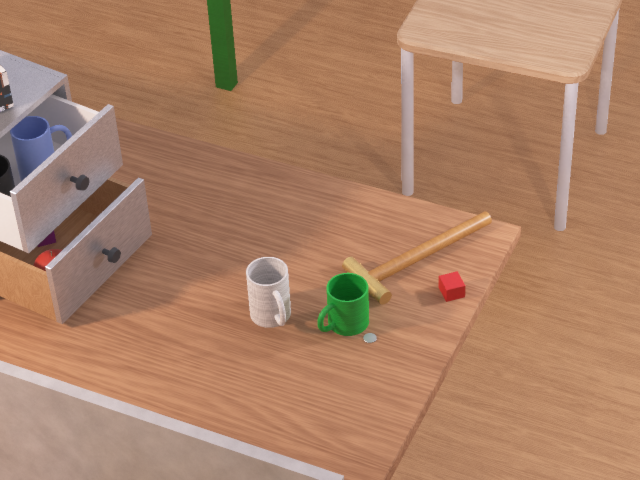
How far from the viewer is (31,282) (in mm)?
2728

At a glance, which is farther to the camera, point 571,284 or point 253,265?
point 571,284

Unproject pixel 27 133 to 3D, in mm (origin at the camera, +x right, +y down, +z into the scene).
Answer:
(-505, -184, 2790)

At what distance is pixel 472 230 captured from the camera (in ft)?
9.466

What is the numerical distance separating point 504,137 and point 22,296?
165.1 cm

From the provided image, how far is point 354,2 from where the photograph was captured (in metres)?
4.519

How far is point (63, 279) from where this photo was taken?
8.889 feet

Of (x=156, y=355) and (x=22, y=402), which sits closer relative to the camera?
(x=22, y=402)

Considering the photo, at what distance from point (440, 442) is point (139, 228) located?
860 millimetres

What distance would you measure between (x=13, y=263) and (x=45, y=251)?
84 millimetres

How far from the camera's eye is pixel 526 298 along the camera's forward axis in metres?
3.637

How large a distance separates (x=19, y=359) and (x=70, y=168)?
33.3 centimetres

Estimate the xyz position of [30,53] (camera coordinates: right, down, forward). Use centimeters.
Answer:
(-78.8, -50.8, 440.0)

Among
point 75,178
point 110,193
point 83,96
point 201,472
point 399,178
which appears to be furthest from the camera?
point 83,96

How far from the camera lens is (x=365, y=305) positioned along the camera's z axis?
269.9cm

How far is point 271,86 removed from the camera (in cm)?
425.0

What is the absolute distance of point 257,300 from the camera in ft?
8.892
